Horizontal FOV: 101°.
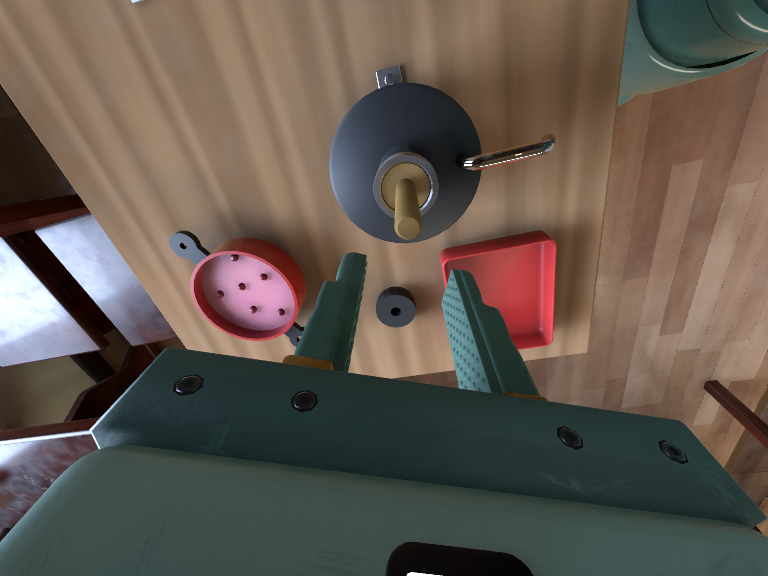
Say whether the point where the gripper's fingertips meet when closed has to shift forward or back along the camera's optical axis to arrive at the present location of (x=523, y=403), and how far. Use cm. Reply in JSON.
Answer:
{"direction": "back", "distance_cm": 8.6}

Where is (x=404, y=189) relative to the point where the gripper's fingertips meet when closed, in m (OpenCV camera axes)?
(0.001, -0.052, 0.030)

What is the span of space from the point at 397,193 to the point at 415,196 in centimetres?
1.4

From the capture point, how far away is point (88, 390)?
4.130 ft

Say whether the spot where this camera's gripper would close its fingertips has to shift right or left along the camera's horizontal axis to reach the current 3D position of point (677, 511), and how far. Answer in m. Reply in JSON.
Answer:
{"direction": "right", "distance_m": 0.038}

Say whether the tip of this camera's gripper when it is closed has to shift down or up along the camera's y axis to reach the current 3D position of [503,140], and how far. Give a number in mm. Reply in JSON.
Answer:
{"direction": "up", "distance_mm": 154}

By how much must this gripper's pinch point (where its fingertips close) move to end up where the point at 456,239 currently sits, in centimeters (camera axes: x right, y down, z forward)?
(8.1, -5.7, 24.8)

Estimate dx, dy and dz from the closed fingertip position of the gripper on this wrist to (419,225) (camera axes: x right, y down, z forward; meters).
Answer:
(0.006, -0.025, -0.007)

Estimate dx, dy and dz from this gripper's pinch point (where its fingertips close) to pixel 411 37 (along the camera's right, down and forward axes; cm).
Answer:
(1.6, -23.1, 14.7)

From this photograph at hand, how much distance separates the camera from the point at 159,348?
5.225ft

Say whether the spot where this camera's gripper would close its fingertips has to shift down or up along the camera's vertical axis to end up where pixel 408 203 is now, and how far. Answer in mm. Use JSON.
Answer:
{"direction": "up", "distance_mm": 38}

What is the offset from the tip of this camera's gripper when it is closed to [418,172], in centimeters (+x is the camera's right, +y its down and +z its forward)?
(1.2, -7.0, 5.3)

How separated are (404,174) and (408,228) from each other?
76 millimetres

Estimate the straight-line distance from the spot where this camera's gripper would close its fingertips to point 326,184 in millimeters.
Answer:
260

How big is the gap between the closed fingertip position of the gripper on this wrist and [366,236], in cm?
26.0

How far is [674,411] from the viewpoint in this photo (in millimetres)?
1685

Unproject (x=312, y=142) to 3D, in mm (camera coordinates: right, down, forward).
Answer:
(-78, -160, 349)

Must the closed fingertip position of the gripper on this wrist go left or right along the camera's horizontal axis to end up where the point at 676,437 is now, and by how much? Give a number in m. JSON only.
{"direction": "right", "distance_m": 0.049}

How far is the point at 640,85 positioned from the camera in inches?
23.34
